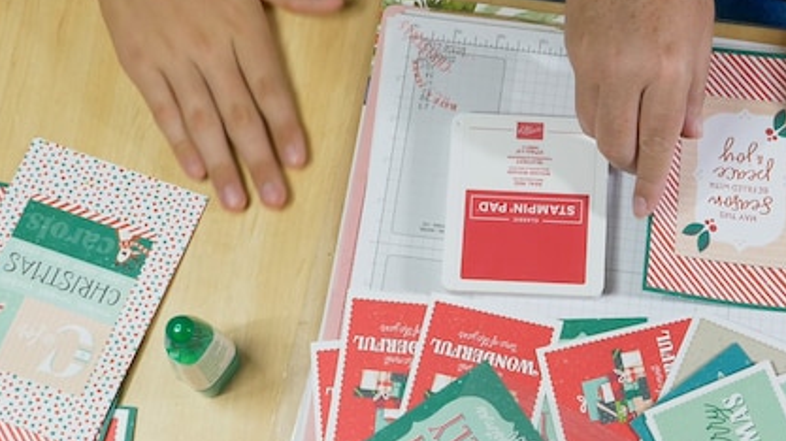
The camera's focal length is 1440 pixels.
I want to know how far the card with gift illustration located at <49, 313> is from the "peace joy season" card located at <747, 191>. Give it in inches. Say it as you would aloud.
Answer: fifteen inches
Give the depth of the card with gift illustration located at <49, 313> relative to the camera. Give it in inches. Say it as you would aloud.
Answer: thirty-one inches
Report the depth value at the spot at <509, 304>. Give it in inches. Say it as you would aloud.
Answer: thirty-one inches
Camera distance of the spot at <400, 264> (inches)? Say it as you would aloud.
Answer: thirty-one inches
